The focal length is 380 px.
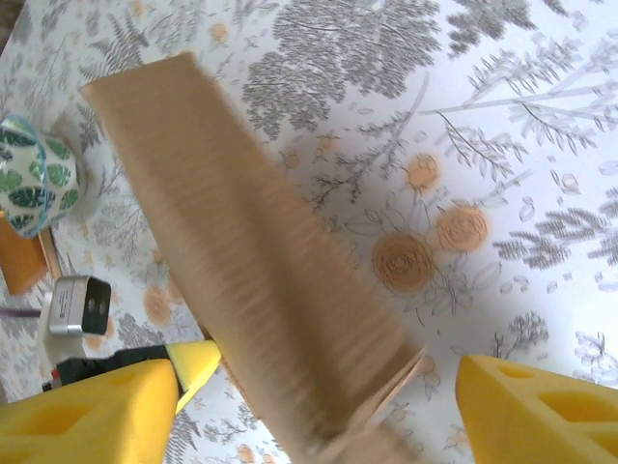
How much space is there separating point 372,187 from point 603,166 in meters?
0.117

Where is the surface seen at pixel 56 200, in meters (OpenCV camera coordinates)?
(-0.253, -0.031, 0.370)

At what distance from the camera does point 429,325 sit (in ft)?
0.755

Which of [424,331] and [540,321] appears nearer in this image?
[540,321]

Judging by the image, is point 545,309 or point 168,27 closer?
point 545,309

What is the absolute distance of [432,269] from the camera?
22.5cm

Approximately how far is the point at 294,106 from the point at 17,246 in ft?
1.504

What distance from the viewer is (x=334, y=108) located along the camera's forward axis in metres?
0.245

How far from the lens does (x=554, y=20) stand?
0.583ft

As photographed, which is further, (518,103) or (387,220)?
(387,220)

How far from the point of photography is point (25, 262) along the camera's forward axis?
489 mm

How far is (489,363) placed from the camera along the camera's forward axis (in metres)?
0.082

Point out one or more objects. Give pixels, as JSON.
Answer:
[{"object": "blurred box", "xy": [251, 261]}]

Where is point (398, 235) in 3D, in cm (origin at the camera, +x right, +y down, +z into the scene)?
(5.3, 0.2, 23.3)

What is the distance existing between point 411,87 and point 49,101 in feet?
1.417

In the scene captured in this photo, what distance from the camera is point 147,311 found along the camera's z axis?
15.21 inches

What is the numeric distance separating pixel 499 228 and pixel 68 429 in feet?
0.662

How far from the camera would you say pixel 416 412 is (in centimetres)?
24.2
